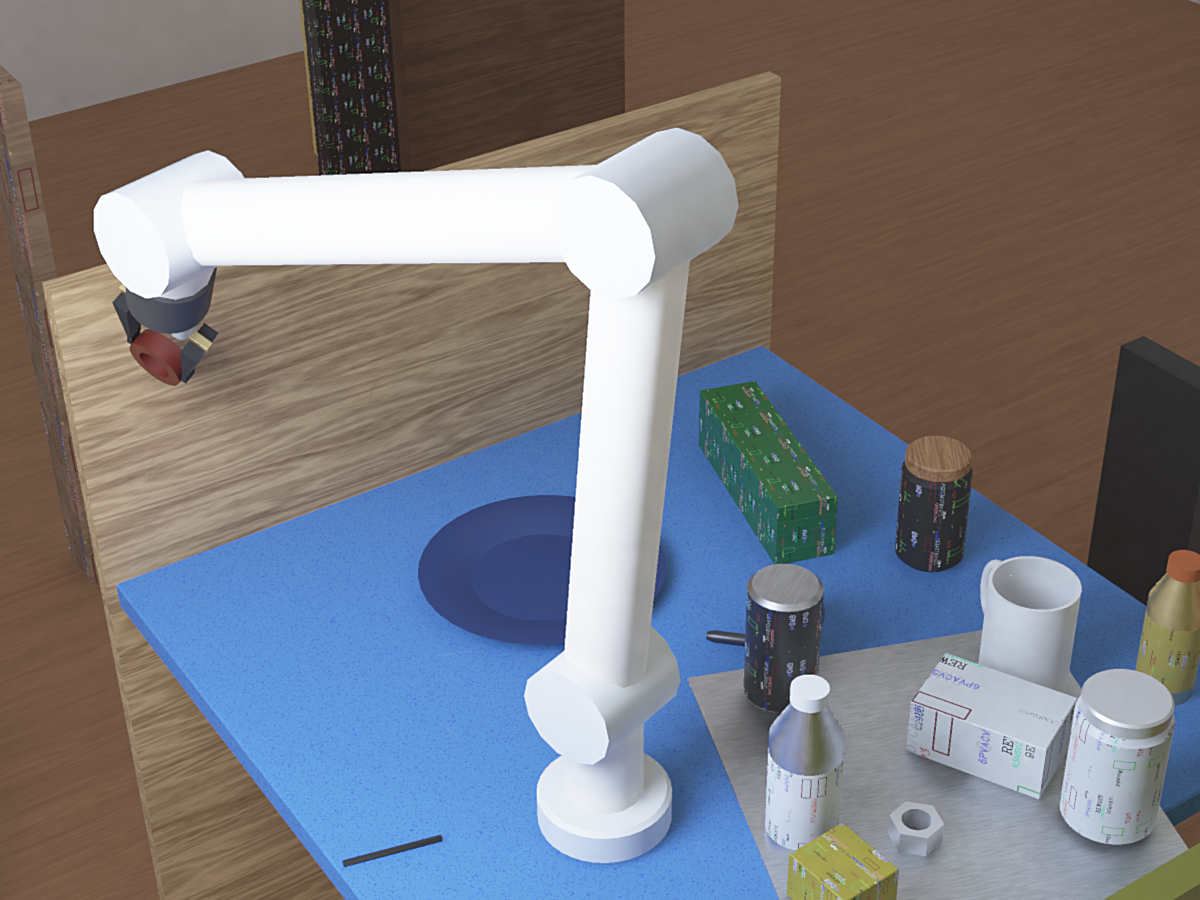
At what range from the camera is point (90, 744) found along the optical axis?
2.916 meters

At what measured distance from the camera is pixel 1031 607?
5.871ft

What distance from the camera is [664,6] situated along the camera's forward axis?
5.345 m

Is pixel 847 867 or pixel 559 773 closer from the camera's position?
pixel 847 867

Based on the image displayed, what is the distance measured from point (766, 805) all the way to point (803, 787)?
59 millimetres

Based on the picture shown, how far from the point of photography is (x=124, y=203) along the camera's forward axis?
1470 mm

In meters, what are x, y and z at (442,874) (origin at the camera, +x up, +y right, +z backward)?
(-0.342, -0.127, -1.599)

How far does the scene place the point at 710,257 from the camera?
217.7 centimetres

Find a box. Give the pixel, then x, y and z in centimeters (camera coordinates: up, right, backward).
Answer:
(991, 725), at (-23.0, 32.6, -165.5)

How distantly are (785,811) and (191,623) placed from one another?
2.043 feet

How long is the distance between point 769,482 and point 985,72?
3.264 m

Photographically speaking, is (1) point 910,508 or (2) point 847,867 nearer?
(2) point 847,867

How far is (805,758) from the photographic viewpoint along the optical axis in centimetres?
153.9

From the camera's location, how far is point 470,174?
136.1 centimetres

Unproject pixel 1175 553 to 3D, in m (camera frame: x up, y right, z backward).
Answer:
(-0.089, 0.496, -1.710)

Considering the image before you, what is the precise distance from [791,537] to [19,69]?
333.1 centimetres

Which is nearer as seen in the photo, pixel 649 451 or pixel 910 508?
pixel 649 451

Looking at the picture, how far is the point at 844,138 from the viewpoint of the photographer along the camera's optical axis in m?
4.633
